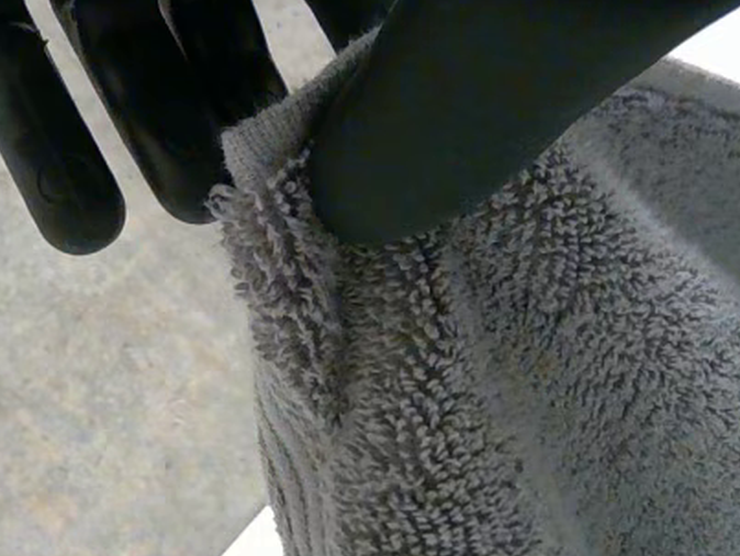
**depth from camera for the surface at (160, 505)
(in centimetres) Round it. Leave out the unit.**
68

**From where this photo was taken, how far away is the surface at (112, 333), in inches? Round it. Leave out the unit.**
26

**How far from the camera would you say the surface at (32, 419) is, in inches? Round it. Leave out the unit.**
25

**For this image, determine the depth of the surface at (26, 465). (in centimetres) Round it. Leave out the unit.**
63

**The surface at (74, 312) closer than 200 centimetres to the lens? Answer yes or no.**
yes

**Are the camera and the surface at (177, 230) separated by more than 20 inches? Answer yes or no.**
yes

